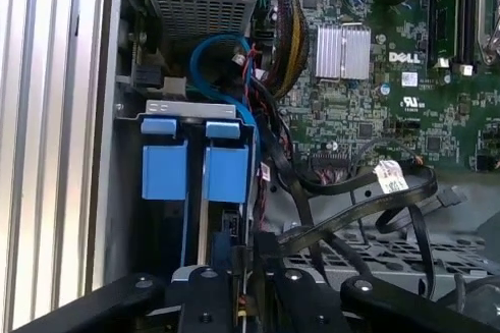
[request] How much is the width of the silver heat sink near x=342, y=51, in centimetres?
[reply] 4.4
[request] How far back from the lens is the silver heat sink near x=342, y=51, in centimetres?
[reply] 32.7
